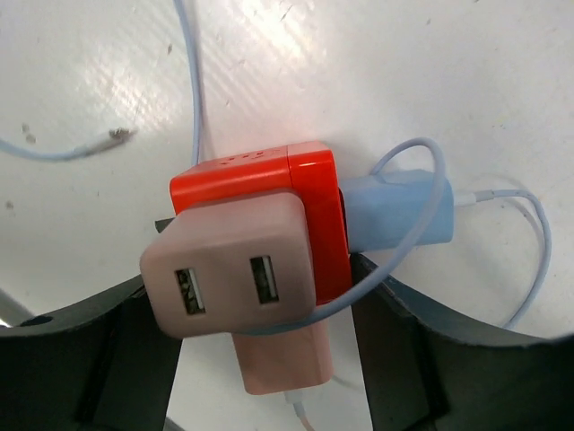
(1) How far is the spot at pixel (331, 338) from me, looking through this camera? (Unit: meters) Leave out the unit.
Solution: 0.207
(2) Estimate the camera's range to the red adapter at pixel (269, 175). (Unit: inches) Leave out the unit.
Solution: 4.6
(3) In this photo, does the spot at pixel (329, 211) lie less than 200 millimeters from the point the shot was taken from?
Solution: yep
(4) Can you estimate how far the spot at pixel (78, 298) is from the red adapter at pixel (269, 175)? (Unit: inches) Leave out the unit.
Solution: 6.0
